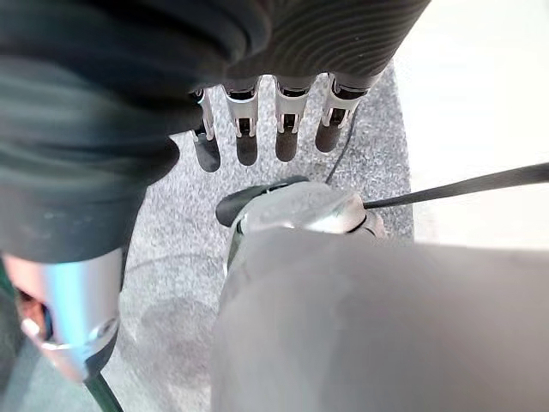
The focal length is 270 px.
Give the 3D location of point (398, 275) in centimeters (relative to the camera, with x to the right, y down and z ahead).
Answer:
(6.0, 2.5, 11.9)

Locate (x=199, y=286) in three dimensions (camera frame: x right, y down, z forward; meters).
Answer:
(-0.135, 0.150, 0.601)

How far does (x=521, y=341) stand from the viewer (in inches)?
3.24

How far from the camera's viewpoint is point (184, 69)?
5.0 cm

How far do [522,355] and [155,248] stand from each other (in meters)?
0.596

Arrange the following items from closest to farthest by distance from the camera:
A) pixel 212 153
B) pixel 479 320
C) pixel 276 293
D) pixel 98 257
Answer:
1. pixel 98 257
2. pixel 479 320
3. pixel 276 293
4. pixel 212 153

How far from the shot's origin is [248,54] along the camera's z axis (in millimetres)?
65

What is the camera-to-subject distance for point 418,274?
0.387 ft

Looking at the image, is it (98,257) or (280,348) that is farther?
(280,348)

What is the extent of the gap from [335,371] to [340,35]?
10.2 centimetres

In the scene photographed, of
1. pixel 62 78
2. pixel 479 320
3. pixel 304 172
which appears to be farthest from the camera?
pixel 304 172

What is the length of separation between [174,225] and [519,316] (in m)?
0.559

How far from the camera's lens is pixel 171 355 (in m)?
0.636

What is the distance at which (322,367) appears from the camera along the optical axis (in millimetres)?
91

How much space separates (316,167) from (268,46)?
1.658 ft

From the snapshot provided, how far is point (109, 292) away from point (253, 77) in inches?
3.42

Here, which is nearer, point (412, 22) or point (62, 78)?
point (62, 78)

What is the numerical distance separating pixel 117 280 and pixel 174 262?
21.53 inches

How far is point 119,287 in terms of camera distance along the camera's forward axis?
0.256 ft

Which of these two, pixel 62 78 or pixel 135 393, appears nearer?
pixel 62 78

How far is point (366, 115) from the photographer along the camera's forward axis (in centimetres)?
55.5

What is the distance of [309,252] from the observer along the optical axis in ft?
0.500

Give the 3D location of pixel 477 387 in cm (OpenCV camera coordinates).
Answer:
(6.0, 4.7, 7.4)
